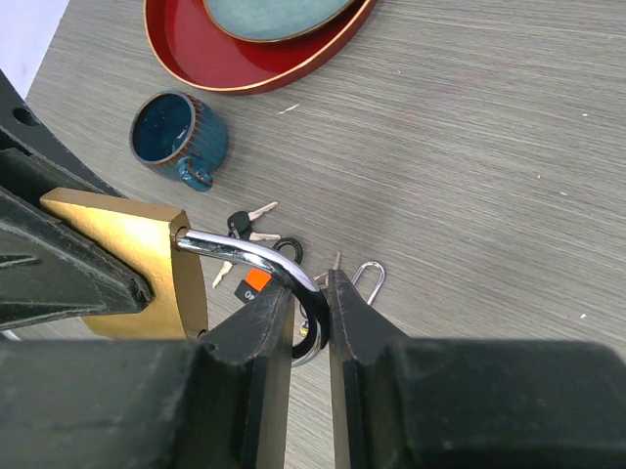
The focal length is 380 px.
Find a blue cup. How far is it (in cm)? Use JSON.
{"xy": [197, 139], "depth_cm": 35.7}
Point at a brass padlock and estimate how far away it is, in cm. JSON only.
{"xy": [138, 232], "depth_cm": 12.0}
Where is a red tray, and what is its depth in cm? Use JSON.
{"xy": [207, 59], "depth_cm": 43.7}
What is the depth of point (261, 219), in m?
0.378
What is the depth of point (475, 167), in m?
0.314
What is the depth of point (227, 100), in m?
0.421
